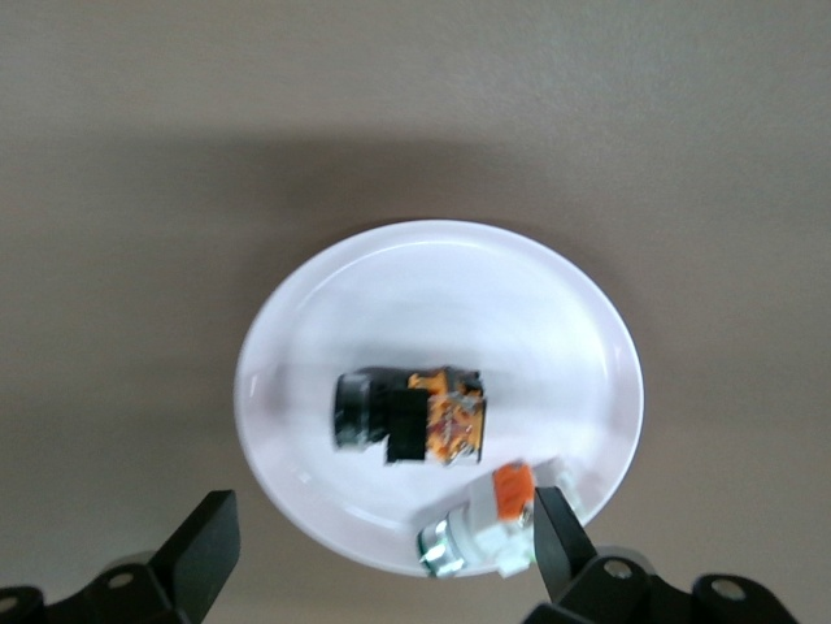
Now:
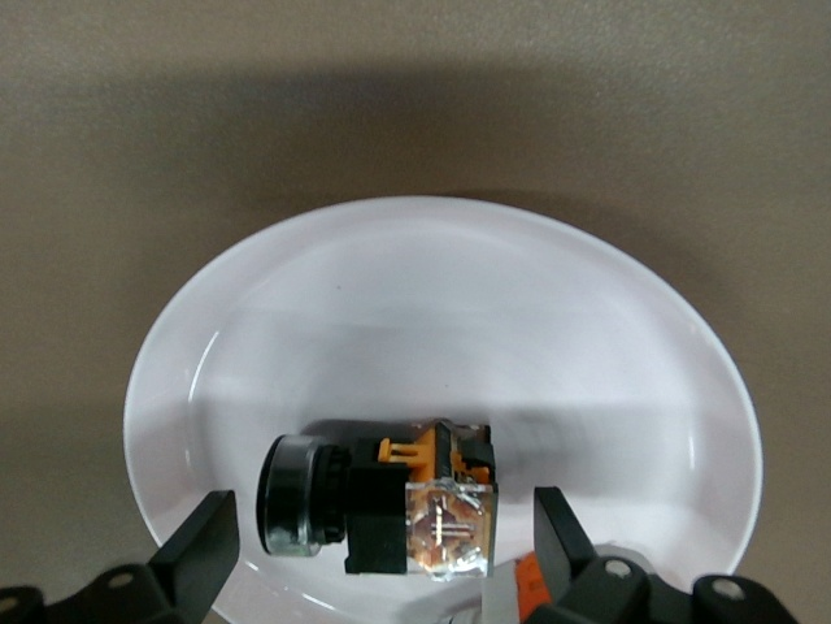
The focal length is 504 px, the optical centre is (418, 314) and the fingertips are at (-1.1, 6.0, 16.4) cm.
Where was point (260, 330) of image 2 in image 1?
[333, 304]
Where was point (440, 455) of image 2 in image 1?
[449, 383]
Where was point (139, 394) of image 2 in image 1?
[250, 345]
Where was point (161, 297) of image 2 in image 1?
[263, 282]
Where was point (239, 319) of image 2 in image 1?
[319, 297]
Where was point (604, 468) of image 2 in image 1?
[551, 400]
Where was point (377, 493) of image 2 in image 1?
[409, 404]
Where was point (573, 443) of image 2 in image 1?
[532, 383]
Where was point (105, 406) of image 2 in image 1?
[219, 357]
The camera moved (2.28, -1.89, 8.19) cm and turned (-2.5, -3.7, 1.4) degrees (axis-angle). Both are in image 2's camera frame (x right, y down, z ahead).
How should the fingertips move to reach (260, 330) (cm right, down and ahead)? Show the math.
Match in image 1: (333, 304)
Lens distortion: small
With the camera's turn undone = (333, 304) rotated by (2.5, 3.7, -1.4) degrees = (366, 284)
Disparity in x = 366 - 260 = 106 px
Pixels from centre = 366 - 418 = -52 px
Depth = (focal length * move right - pixels from centre * move ahead) / disparity = (504 * 2.28 - (-52) * 8.19) / 106 = (1149.12 - (-425.88)) / 106 = 1575 / 106 = 14.9 cm
Right of the camera = (x - centre x) * depth / focal length = (260 - 418) * 14.9 / 504 = -4.7 cm
Down from the camera = (y - centre y) * depth / focal length = (330 - 314) * 14.9 / 504 = 0.5 cm
From the fingertips = (right, down, depth) - fingertips = (-4.7, 0.5, 14.9) - (-1.1, 6.0, 16.4) = (-3.6, -5.5, -1.5) cm
Between the fingers? no
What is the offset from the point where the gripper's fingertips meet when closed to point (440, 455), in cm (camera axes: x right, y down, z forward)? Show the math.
Match in image 1: (449, 383)
Lens distortion: small
With the camera's turn undone = (449, 383) rotated by (2.5, 3.7, -1.4) degrees = (483, 360)
Disparity in y = 360 - 455 = -95 px
Pixels from centre = 360 - 314 = 46 px
Depth = (focal length * move down - pixels from centre * move ahead) / disparity = (504 * (-1.89) - 46 * 8.19) / (-95) = (-952.56 - 376.74) / (-95) = -1329.3 / (-95) = 14.0 cm
Right of the camera = (x - centre x) * depth / focal length = (440 - 418) * 14.0 / 504 = 0.6 cm
Down from the camera = (y - centre y) * depth / focal length = (455 - 314) * 14.0 / 504 = 3.9 cm
From the fingertips = (right, down, depth) - fingertips = (0.6, 3.9, 14.0) - (-1.1, 6.0, 16.4) = (1.7, -2.1, -2.4) cm
Between the fingers? no
